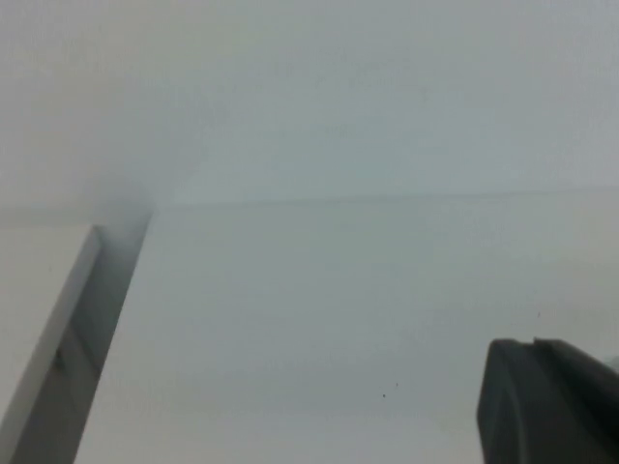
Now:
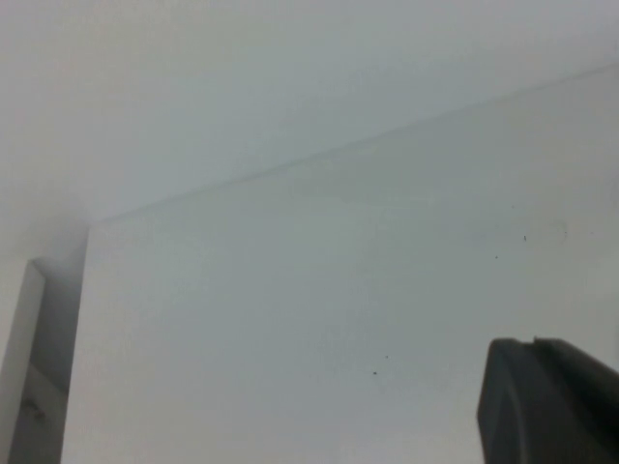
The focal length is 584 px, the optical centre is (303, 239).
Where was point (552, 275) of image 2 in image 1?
hidden
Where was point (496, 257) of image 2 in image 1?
hidden
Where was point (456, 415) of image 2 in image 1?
out of view
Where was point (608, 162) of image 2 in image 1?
out of view
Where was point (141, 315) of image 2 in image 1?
[186, 300]
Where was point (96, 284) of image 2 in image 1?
[151, 263]
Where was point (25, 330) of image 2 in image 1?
[74, 286]
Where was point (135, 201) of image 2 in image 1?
[201, 200]
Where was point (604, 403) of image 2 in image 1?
on the gripper
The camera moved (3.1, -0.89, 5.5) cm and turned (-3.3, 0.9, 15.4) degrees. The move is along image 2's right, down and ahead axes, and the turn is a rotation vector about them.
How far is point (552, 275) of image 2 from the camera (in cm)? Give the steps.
In image 1: hidden, so can't triangulate
Depth by eye ≈ 42.4 cm
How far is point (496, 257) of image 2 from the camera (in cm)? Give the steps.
In image 1: hidden, so can't triangulate
Depth by eye ≈ 44.5 cm
